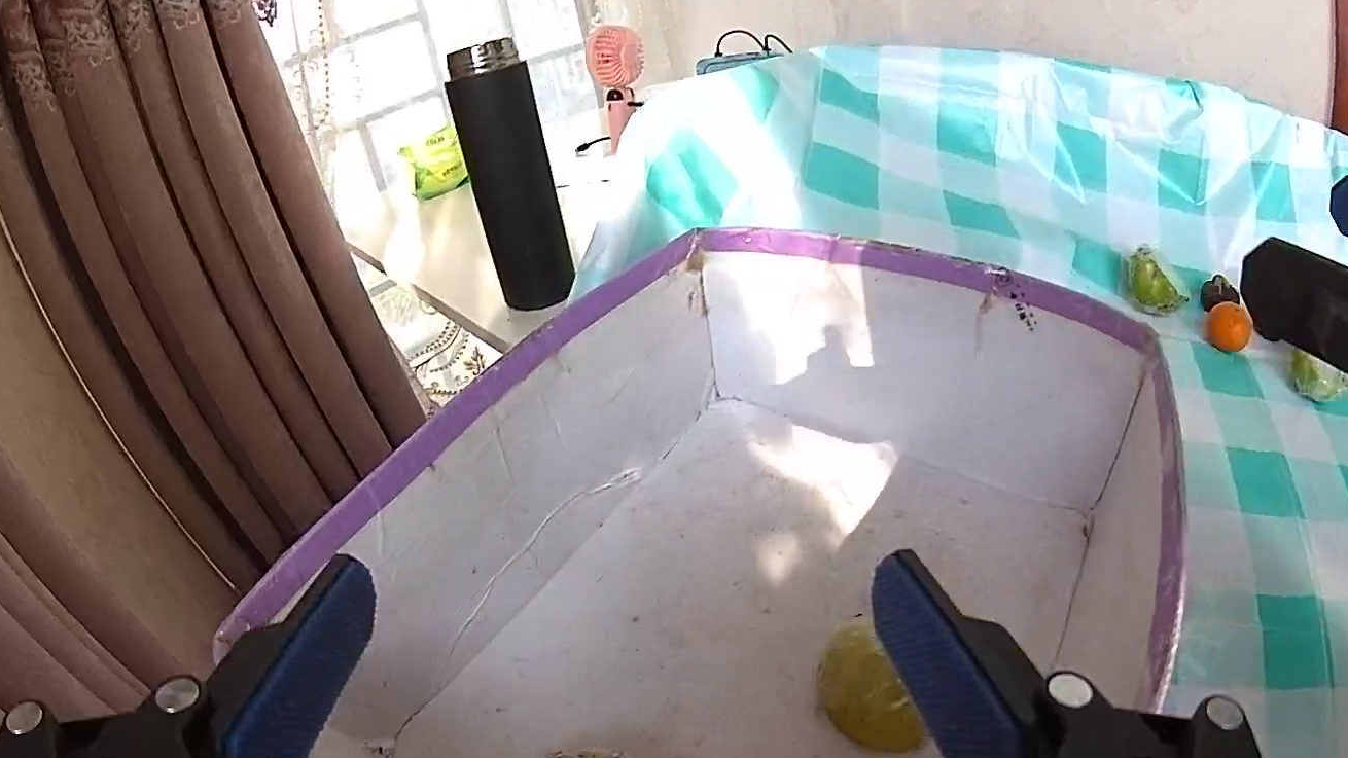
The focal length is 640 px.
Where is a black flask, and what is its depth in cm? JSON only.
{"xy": [507, 174], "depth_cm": 45.3}
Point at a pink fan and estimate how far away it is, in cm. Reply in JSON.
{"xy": [616, 70], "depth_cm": 77.3}
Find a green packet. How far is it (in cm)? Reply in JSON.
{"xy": [434, 169], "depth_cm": 86.9}
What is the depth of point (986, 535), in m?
0.274
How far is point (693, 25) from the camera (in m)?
1.012
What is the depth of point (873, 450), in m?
0.335
